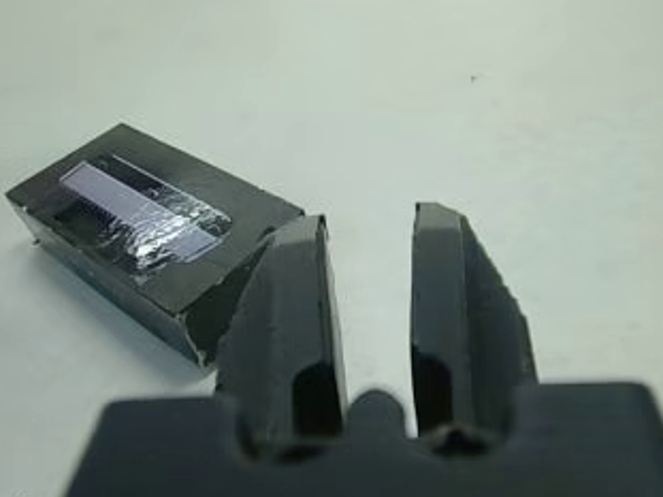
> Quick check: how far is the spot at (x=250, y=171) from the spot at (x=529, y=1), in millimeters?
201 millimeters
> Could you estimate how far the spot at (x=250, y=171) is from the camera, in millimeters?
285 millimeters
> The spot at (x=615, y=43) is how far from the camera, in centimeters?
31.1 centimeters
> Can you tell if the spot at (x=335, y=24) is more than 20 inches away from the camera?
no
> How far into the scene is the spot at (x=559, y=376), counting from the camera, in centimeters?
18.6 centimeters
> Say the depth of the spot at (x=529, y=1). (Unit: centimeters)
36.0 centimeters
